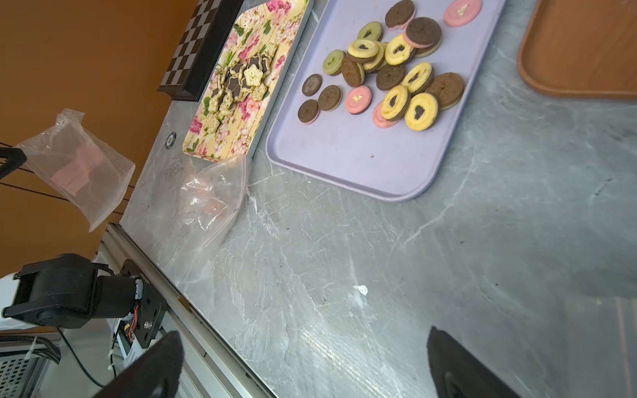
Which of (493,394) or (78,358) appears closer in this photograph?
(493,394)

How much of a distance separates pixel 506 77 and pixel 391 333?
0.218 m

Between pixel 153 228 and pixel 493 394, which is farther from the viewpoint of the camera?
pixel 153 228

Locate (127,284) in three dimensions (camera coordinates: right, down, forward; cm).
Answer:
(-32.7, 13.6, 40.7)

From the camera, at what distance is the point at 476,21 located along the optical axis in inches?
9.54

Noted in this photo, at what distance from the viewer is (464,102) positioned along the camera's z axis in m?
0.221

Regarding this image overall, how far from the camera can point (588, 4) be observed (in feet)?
0.648

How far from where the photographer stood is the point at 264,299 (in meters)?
0.284

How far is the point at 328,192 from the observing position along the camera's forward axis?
27.9cm

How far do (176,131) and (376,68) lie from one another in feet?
1.586

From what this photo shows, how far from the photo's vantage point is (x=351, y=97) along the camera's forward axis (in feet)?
0.950

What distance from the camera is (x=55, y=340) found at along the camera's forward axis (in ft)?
1.888

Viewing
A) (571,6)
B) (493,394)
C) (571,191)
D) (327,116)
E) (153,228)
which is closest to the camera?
(493,394)

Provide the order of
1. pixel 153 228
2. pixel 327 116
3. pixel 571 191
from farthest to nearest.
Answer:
pixel 153 228 > pixel 327 116 > pixel 571 191

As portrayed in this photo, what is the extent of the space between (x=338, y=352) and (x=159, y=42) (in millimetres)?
803

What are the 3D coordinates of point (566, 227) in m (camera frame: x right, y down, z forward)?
(0.159, 0.017, 0.169)

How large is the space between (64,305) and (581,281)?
536mm

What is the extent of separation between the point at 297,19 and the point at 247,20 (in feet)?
0.527

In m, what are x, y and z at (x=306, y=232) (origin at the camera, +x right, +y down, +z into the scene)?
(-0.014, 0.035, 0.279)

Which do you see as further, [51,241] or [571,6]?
[51,241]

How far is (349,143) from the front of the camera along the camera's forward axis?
0.281m

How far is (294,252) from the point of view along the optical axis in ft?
0.920

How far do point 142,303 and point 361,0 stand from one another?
0.550 metres
